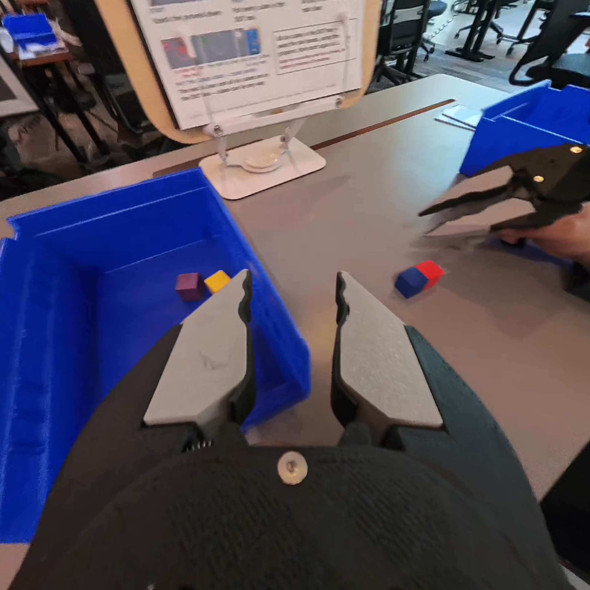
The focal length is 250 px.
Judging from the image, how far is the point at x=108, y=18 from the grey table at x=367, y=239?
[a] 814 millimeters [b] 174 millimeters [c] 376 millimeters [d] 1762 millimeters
[c]
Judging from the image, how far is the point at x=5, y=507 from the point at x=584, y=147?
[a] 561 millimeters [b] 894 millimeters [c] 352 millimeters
[a]
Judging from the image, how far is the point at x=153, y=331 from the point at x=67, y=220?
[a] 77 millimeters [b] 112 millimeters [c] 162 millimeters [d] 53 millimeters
[c]
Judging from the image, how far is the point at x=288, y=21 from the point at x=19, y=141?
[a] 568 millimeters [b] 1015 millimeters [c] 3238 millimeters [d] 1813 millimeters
[c]
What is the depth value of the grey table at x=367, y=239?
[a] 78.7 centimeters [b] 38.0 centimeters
[b]
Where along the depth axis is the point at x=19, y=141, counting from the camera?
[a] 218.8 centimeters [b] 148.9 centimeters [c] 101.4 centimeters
[a]
